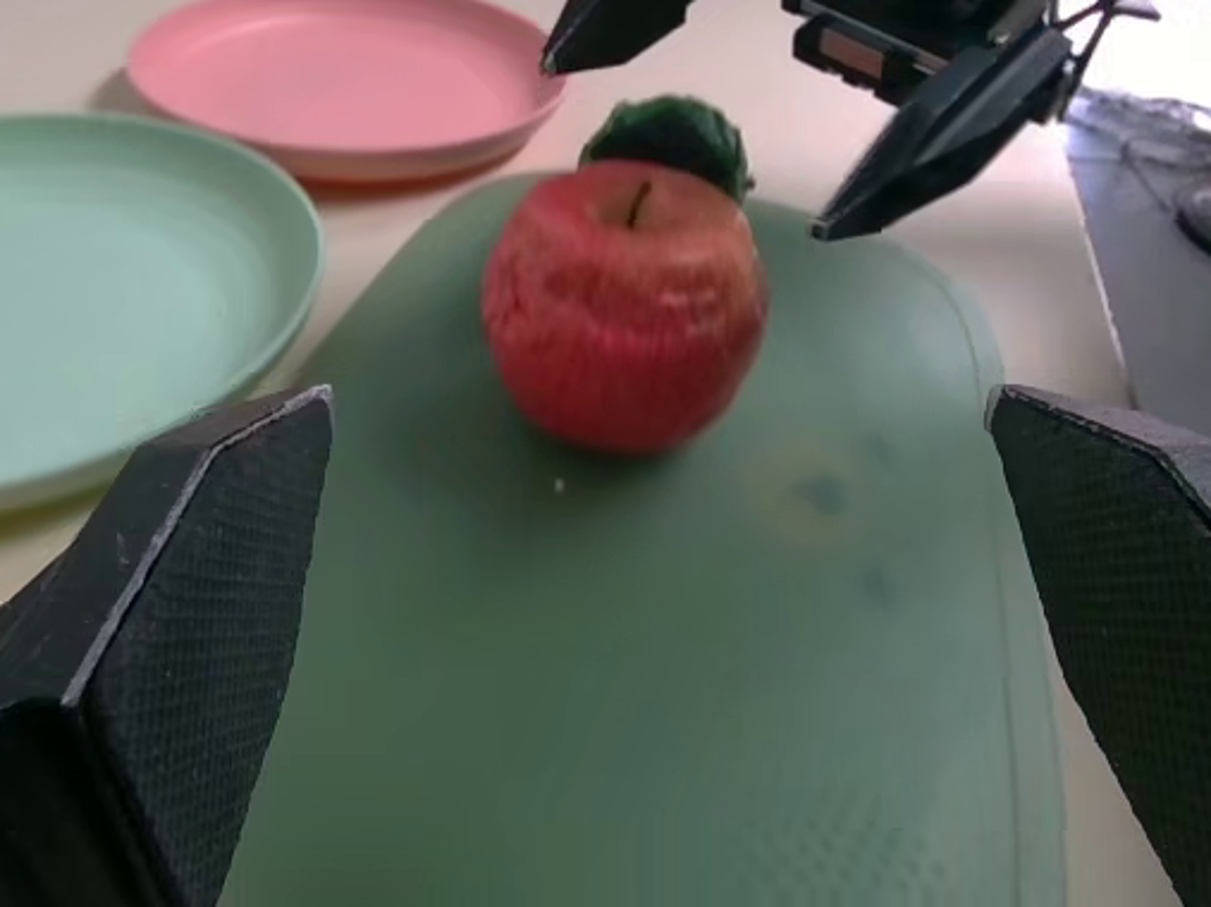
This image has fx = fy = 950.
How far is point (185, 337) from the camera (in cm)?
28.5
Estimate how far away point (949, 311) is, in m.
0.33
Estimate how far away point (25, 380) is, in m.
0.27
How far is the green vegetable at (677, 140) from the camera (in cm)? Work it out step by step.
True size ≈ 4.8 cm
Opposite edges: (605, 122), (746, 157)
Apparent size = √((746 - 605)² + (157 - 122)²) = 145 px
Distance = focal length × true size / apparent size = 950 × 4.8 / 145 = 31.4 cm
